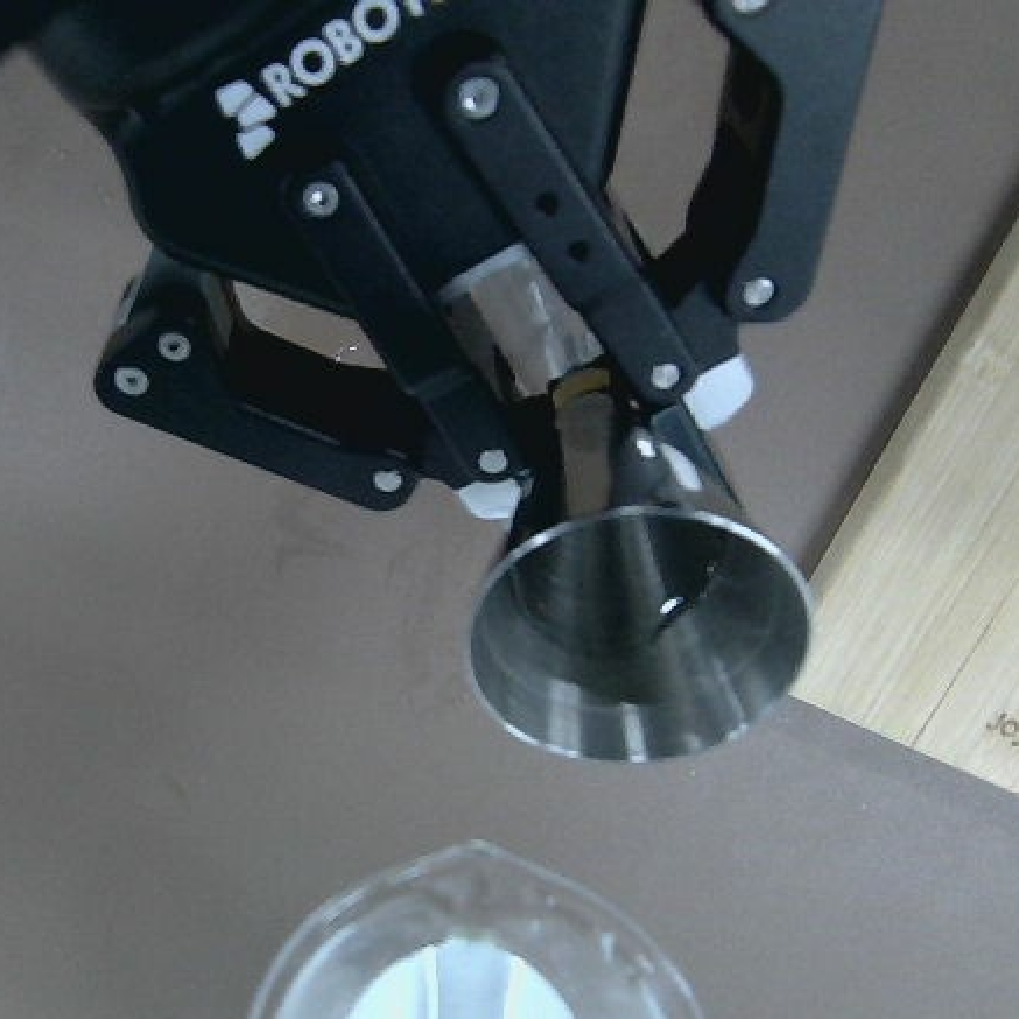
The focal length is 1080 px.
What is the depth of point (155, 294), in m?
0.20
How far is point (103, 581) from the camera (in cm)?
45.0
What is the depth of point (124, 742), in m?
0.47
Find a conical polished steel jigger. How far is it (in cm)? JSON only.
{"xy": [642, 623], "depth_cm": 19.0}
